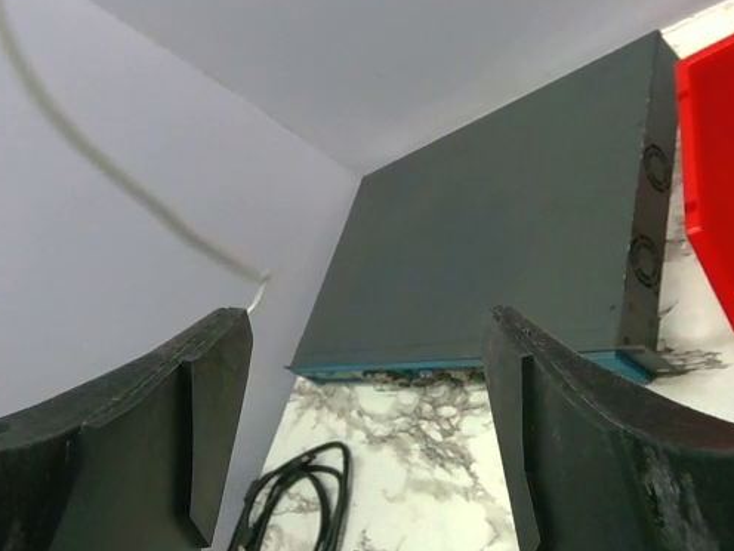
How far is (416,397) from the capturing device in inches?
22.19

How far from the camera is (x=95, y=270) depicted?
0.71 metres

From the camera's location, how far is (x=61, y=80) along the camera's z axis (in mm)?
724

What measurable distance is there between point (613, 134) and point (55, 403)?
449 mm

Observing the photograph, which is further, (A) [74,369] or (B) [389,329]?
(A) [74,369]

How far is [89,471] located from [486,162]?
0.54 metres

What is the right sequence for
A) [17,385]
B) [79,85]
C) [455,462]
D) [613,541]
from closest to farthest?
[613,541] → [455,462] → [17,385] → [79,85]

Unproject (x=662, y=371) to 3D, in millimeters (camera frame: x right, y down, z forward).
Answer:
(189, 61, 366)

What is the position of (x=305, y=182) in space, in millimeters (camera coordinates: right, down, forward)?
(-94, -143, 895)

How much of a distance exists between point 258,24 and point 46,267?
0.39 m

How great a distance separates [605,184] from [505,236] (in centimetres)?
9.9

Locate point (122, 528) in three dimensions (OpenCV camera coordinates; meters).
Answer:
(-0.034, 0.035, 0.083)

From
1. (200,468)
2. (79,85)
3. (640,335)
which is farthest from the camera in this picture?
(79,85)

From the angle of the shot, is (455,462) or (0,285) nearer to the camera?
(455,462)

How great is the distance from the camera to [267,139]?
871mm

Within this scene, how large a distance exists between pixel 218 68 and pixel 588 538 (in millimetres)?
849

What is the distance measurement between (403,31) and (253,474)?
58.7cm

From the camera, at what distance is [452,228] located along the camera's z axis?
1.869 ft

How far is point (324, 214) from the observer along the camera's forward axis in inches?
35.72

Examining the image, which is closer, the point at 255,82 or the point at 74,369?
the point at 74,369

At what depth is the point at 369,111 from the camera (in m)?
0.80

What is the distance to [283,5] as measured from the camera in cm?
67.3

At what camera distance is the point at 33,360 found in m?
0.67
